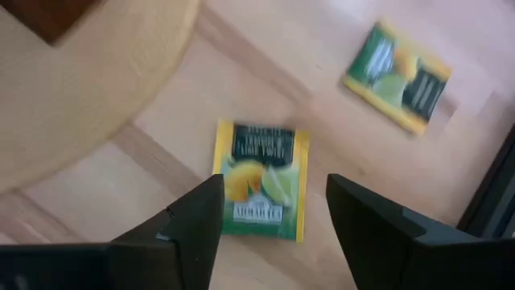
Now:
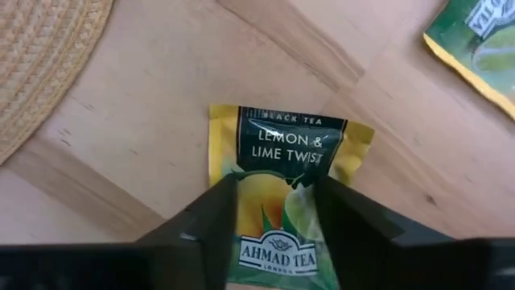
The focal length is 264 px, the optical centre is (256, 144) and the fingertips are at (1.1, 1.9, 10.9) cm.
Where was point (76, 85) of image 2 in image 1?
[154, 99]
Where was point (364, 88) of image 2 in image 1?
[313, 105]
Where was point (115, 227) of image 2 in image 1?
[170, 185]
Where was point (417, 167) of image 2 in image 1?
[349, 153]
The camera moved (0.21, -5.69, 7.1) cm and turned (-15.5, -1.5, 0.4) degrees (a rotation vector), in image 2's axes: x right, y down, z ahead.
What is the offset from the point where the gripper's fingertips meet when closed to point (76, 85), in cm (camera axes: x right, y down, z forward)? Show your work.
Same point in image 1: (154, 99)
Lens distortion: small
Corrected for the turn = (154, 99) rotated by (15.5, 1.5, -0.4) degrees = (153, 22)
Parallax in x = 153 - 76 = 77 px
Pixels from centre = 153 - 256 = -103 px
Depth = (focal length × move right - pixels from centre × move ahead) / parallax = (264 × 0.21 - (-103) × 7.1) / 77 = (55.44 - (-731.3)) / 77 = 786.74 / 77 = 10.2 cm
Right of the camera = (x - centre x) × depth / focal length = (76 - 256) × 10.2 / 264 = -7.0 cm
Down from the camera = (y - centre y) × depth / focal length = (85 - 144) × 10.2 / 264 = -2.3 cm
From the fingertips = (right, down, depth) - fingertips = (-7.0, -2.3, 10.2) - (1.1, 1.9, 10.9) = (-8.1, -4.2, -0.7) cm
Between the fingers? no
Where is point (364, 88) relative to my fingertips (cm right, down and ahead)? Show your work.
Same point in image 1: (313, 105)
Lens distortion: small
Corrected for the turn = (313, 105) rotated by (15.5, 1.5, -0.4) degrees = (325, 26)
Parallax in y = 26 - 88 = -62 px
Pixels from centre = 26 - 144 = -118 px
Depth = (focal length × move down - pixels from centre × move ahead) / parallax = (264 × (-5.69) - (-118) × 7.1) / (-62) = (-1502.16 - (-837.8)) / (-62) = -664.36 / (-62) = 10.7 cm
Right of the camera = (x - centre x) × depth / focal length = (364 - 256) × 10.7 / 264 = 4.4 cm
Down from the camera = (y - centre y) × depth / focal length = (88 - 144) × 10.7 / 264 = -2.3 cm
From the fingertips = (right, down, depth) - fingertips = (4.4, -2.3, 10.7) - (1.1, 1.9, 10.9) = (3.3, -4.2, -0.2) cm
Between the fingers? no
